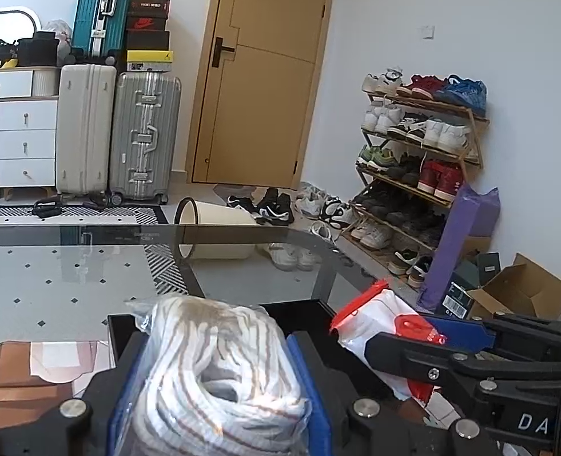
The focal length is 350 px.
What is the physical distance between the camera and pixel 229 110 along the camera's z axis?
237.0 centimetres

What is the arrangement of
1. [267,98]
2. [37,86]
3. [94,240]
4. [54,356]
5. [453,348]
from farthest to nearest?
1. [267,98]
2. [37,86]
3. [94,240]
4. [54,356]
5. [453,348]

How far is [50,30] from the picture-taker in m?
1.43

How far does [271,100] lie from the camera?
2.49 metres

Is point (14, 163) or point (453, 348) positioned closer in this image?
point (453, 348)

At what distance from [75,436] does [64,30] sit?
213.5cm

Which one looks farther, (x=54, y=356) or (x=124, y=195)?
(x=124, y=195)

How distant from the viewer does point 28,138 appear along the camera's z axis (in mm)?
1426

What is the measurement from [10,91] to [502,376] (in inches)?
77.52

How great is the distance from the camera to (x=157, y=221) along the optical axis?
1.68 meters

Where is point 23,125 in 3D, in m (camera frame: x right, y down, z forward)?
(-1.278, -0.555, 1.384)

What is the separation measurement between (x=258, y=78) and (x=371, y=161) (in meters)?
1.09

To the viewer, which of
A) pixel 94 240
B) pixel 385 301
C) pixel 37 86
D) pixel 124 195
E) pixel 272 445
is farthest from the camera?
pixel 124 195

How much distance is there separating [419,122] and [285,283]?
1380 millimetres

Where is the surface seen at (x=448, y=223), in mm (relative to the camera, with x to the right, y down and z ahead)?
(728, -28, 1400)

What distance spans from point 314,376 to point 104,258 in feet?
1.37

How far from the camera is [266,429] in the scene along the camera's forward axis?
0.269 feet

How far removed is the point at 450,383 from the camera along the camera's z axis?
0.13m

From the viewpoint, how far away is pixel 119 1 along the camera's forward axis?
140.7 cm

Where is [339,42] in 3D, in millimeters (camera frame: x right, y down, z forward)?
(488, -1373, 2348)

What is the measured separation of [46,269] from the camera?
365 millimetres

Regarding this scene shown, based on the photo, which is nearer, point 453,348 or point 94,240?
point 453,348

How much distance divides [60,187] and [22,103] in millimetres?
516
